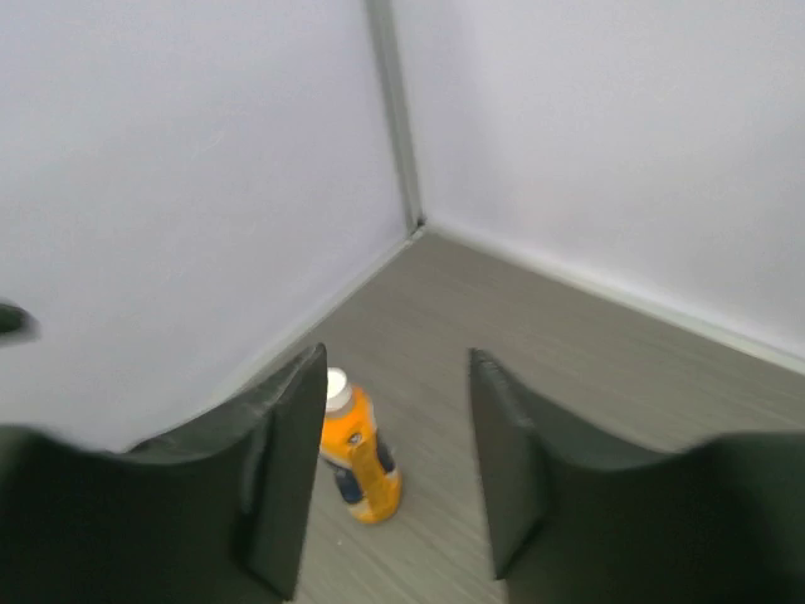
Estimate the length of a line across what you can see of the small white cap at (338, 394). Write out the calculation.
Actual size: about 3.3 cm
Edge pixels: (338, 411), (340, 371)
Apparent size = sqrt((340 - 338)^2 + (411 - 371)^2) = 40 px
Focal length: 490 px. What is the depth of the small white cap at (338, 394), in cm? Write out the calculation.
Depth = focal length * actual size / apparent size = 490 * 3.3 / 40 = 40.4 cm
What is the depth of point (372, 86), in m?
0.76
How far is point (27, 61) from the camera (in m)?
0.45
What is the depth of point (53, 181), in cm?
49.9
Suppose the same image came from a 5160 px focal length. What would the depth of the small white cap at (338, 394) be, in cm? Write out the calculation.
Depth = focal length * actual size / apparent size = 5160 * 3.3 / 40 = 425.7 cm
